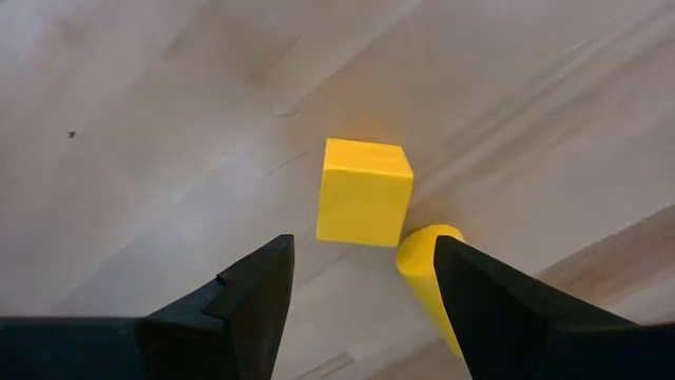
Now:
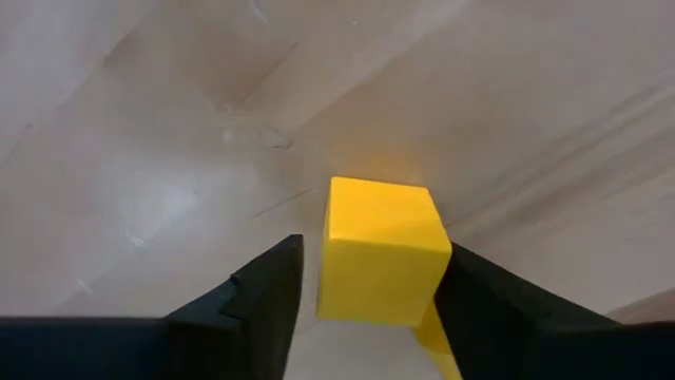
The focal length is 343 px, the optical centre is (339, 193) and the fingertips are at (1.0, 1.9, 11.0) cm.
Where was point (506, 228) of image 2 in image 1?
[468, 179]
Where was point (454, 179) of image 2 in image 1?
[422, 137]
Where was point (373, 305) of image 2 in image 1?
[360, 225]
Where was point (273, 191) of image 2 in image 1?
[283, 150]
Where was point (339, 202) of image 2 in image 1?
[332, 149]
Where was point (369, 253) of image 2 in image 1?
[353, 178]
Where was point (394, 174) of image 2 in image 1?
[376, 135]
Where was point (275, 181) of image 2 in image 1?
[285, 142]
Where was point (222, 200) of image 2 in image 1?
[244, 159]
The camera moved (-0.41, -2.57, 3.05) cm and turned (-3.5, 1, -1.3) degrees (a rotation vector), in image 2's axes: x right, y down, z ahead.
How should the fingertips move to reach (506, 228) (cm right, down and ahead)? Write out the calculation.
Match in image 1: (468, 179)
Lens distortion: small
Without the rotation = (468, 179) rotated by (3.5, -1, 1.3) degrees = (462, 161)
Disparity in y = 161 - 228 = -67 px
Pixels from centre = 161 - 193 = -32 px
Depth = (focal length · move down - pixels from centre · move ahead) / disparity = (343 · (-2.57) - (-32) · 3.05) / (-67) = (-881.51 - (-97.6)) / (-67) = -783.91 / (-67) = 11.7 cm
Right of the camera = (x - centre x) · depth / focal length = (506 - 339) · 11.7 / 343 = 5.7 cm
Down from the camera = (y - centre y) · depth / focal length = (228 - 193) · 11.7 / 343 = 1.2 cm
From the fingertips = (right, down, depth) - fingertips = (5.7, 1.2, 11.7) - (1.0, 1.9, 11.0) = (4.7, -0.7, 0.7) cm
Is that point where the fingertips would close? maybe
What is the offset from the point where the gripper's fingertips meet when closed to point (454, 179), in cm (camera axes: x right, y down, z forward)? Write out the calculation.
Match in image 1: (422, 137)
Lens distortion: small
Without the rotation = (422, 137) rotated by (3.5, -1, 1.3) degrees = (418, 117)
Disparity in y = 117 - 179 = -62 px
Pixels from centre = 117 - 193 = -76 px
Depth = (focal length · move down - pixels from centre · move ahead) / disparity = (343 · (-2.57) - (-76) · 3.05) / (-62) = (-881.51 - (-231.8)) / (-62) = -649.71 / (-62) = 10.5 cm
Right of the camera = (x - centre x) · depth / focal length = (454 - 339) · 10.5 / 343 = 3.5 cm
Down from the camera = (y - centre y) · depth / focal length = (179 - 193) · 10.5 / 343 = -0.4 cm
From the fingertips = (right, down, depth) - fingertips = (3.5, -0.4, 10.5) - (1.0, 1.9, 11.0) = (2.5, -2.3, -0.5) cm
Is that point where the fingertips would close? no
